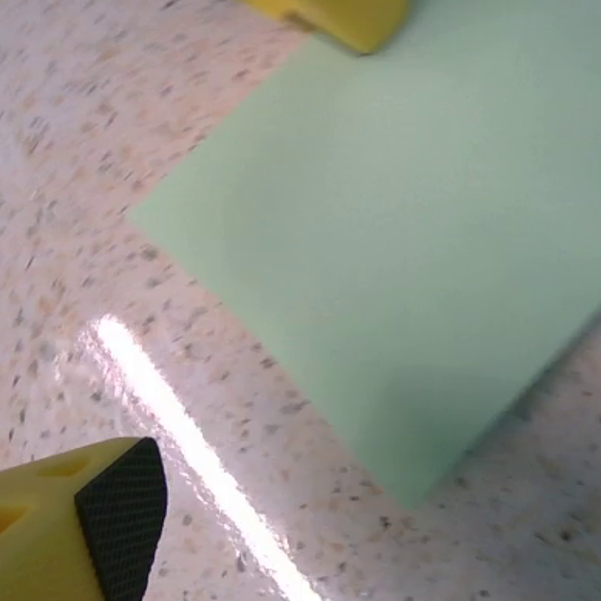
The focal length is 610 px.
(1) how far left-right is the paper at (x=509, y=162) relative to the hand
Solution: 30 mm to the right
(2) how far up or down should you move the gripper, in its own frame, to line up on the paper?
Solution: 23 mm up
